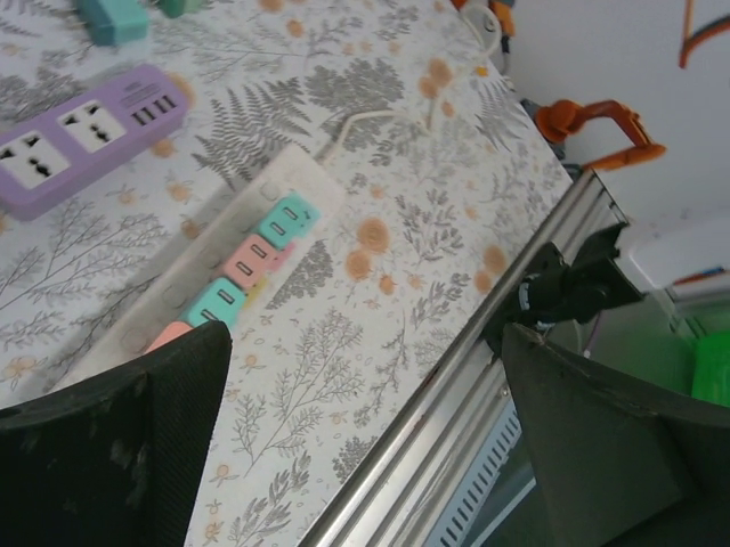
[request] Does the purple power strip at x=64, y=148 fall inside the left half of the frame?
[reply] yes
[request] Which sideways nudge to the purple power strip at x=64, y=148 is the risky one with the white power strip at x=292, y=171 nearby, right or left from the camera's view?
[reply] right
